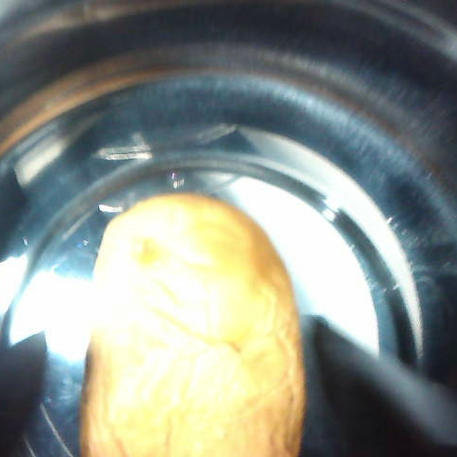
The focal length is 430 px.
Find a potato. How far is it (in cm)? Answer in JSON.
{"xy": [195, 373], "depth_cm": 8.4}
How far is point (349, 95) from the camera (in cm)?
11.4
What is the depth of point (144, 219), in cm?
9.7
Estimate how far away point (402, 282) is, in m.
0.134
